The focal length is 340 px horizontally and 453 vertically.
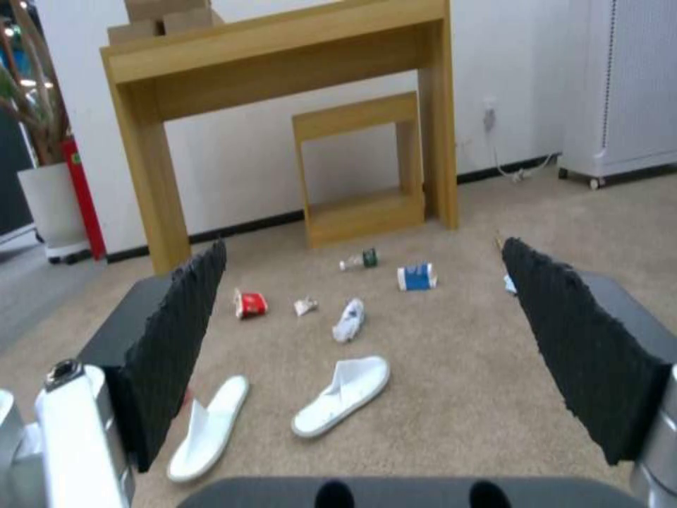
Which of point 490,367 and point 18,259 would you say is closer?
point 490,367

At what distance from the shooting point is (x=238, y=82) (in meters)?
1.63

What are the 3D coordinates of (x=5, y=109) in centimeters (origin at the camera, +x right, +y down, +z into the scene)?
(-195.0, -63.4, 196.2)

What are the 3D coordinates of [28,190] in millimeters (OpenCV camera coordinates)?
(-1903, -291, 2048)

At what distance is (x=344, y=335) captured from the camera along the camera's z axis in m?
0.96

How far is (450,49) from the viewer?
1.35 metres

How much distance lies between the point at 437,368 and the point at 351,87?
1485 mm

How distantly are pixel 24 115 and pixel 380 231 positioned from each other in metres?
2.22

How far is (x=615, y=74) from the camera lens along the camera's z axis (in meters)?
1.51

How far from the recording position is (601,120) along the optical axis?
5.127 ft

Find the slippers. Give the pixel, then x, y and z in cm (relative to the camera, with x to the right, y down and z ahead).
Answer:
[342, 394], at (0.7, 23.8, 76.5)

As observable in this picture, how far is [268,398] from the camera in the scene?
0.83 m

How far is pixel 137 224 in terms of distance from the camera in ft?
6.53

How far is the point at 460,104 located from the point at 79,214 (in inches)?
96.86

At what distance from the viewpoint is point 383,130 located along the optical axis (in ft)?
6.58

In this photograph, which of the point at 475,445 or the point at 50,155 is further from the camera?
the point at 50,155

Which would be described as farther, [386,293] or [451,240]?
[451,240]

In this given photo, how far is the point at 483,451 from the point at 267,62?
4.954ft
